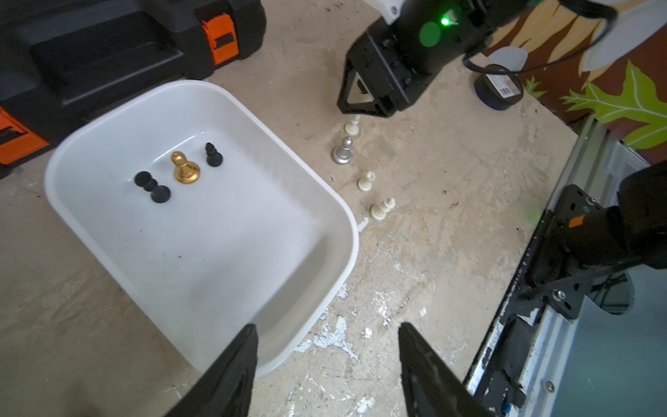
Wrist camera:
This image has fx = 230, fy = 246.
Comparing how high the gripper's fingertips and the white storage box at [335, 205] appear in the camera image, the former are lower.
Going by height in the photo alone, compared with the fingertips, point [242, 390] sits lower.
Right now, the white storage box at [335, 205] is 14 cm from the gripper tips.
